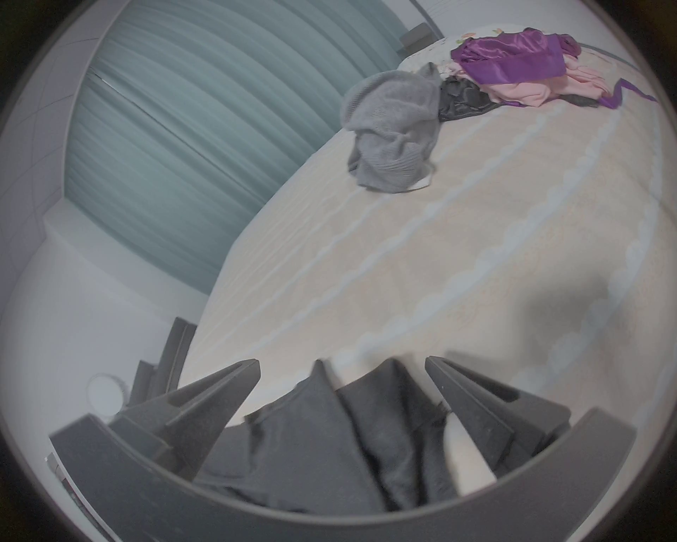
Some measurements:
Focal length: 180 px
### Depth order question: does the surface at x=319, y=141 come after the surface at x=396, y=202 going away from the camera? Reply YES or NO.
YES

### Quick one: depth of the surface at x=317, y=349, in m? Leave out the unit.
0.17

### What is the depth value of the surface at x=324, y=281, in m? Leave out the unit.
0.22

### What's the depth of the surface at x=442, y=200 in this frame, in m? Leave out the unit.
0.16

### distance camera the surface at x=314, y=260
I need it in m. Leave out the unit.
0.26

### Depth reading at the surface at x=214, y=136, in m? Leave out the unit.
0.97

